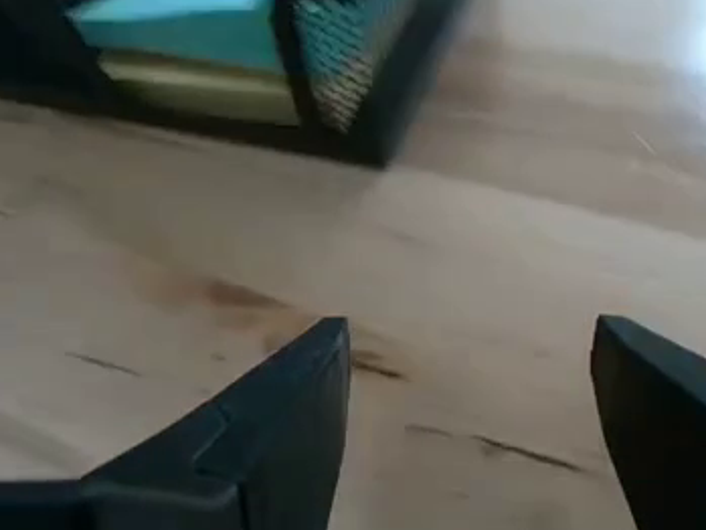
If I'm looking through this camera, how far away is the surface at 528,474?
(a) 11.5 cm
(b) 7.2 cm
a
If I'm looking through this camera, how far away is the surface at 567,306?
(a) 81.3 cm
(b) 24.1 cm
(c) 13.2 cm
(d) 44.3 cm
c
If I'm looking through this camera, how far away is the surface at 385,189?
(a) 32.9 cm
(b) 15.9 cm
b
